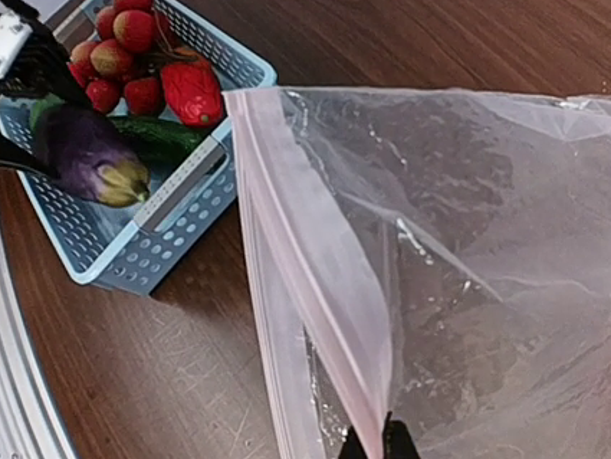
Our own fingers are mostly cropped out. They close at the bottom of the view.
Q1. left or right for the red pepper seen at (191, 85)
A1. From what I can see, left.

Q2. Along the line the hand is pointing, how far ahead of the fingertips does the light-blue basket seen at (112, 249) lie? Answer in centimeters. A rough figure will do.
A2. About 19 cm, forward only.

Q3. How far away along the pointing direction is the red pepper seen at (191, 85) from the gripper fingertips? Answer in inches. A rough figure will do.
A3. 13 in.

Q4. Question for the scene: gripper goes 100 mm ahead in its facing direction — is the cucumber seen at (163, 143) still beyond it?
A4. yes

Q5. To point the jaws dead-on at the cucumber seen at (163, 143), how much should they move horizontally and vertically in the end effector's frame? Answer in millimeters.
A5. The in-plane displacement from the gripper axis to the cucumber seen at (163, 143) amounts to 183 mm to the left and 37 mm down.

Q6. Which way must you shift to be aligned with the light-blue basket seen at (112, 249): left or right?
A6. I'm going with left.

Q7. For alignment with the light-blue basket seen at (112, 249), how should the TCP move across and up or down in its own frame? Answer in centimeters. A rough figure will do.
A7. The gripper should go 18 cm to the left and 7 cm down.

